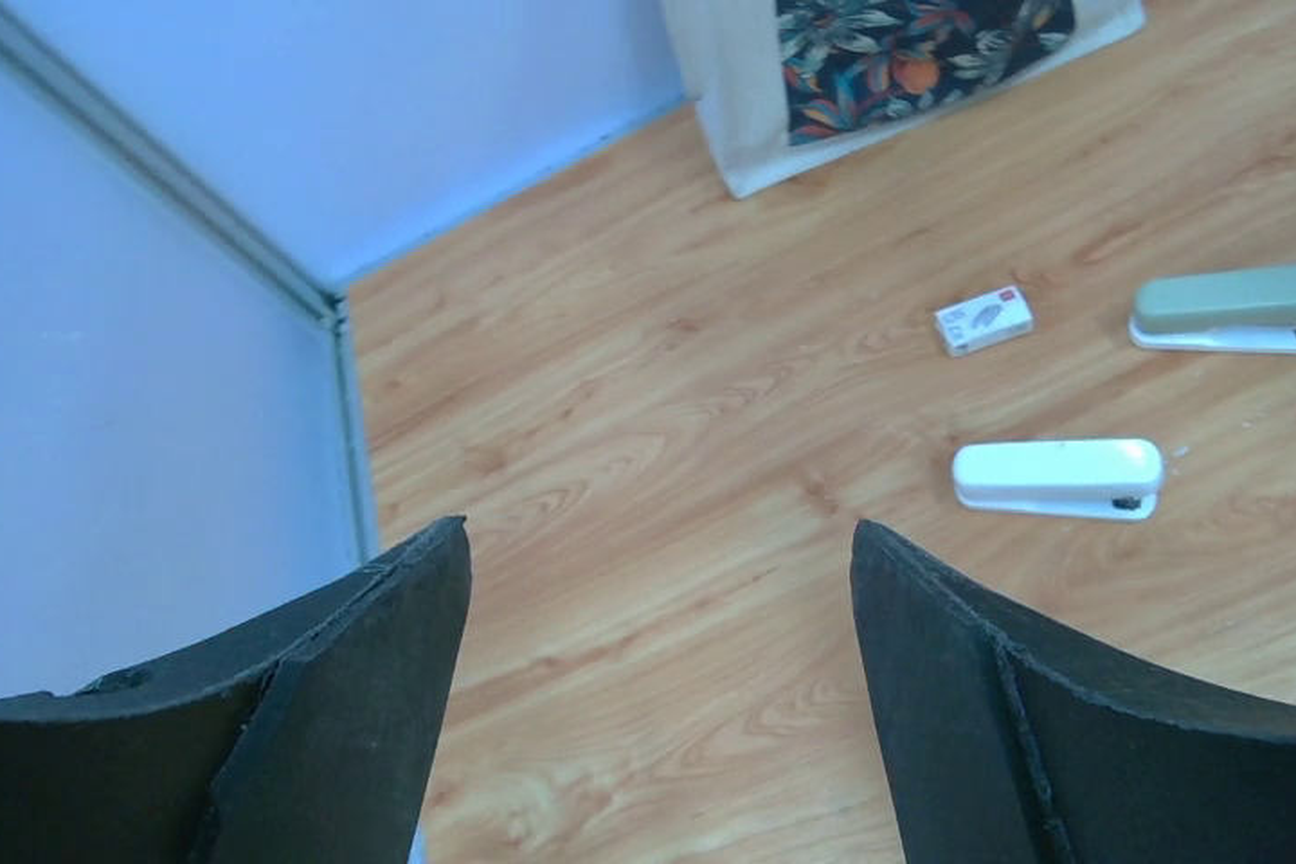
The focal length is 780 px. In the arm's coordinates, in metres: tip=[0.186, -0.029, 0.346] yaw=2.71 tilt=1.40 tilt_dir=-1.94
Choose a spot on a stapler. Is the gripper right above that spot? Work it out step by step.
Stapler: pixel (1269, 310)
Going straight down, the gripper lands at: (866, 747)
Offset right in the picture ≈ 0.250 m
Offset up in the picture ≈ 0.213 m
Picture right, in the arm's axes = (cos(yaw), sin(yaw)) = (cos(2.71), sin(2.71)) = (-0.908, 0.418)
Picture up, in the arm's axes = (-sin(yaw), cos(yaw)) = (-0.418, -0.908)
Move = offset right × picture right + offset up × picture up = 0.250 × (-0.908, 0.418) + 0.213 × (-0.418, -0.908) = (-0.316, -0.089) m
New position = tip + move = (0.186, -0.029) + (-0.316, -0.089) = (-0.130, -0.118) m
Length of the move = √((-0.316)² + (-0.089)²) = 0.328 m
Lined up (within 0.02 m)? 0.328 ≥ 0.02, so no
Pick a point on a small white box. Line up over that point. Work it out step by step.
Small white box: pixel (987, 319)
Going straight down, the gripper lands at: (866, 747)
Offset right in the picture ≈ 0.109 m
Offset up in the picture ≈ 0.256 m
Picture right, in the arm's axes = (cos(yaw), sin(yaw)) = (cos(2.71), sin(2.71)) = (-0.908, 0.418)
Picture up, in the arm's axes = (-sin(yaw), cos(yaw)) = (-0.418, -0.908)
Move = offset right × picture right + offset up × picture up = 0.109 × (-0.908, 0.418) + 0.256 × (-0.418, -0.908) = (-0.206, -0.187) m
New position = tip + move = (0.186, -0.029) + (-0.206, -0.187) = (-0.020, -0.216) m
Length of the move = √((-0.206)² + (-0.187)²) = 0.278 m
Lined up before the move (within 0.02 m)? 0.278 ≥ 0.02, so no
